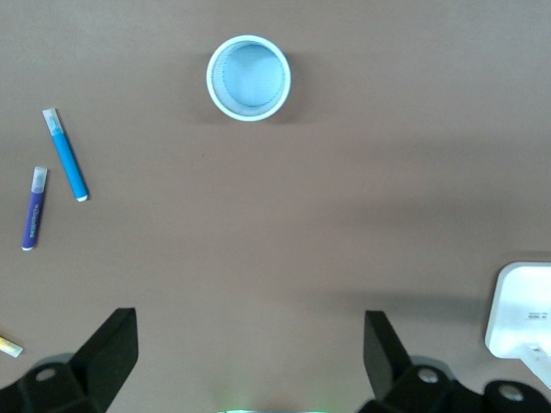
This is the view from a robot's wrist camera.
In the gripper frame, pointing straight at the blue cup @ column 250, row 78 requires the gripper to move up.
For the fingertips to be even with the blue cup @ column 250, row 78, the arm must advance 35.8 cm.
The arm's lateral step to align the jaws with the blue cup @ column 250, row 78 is 2.6 cm left.
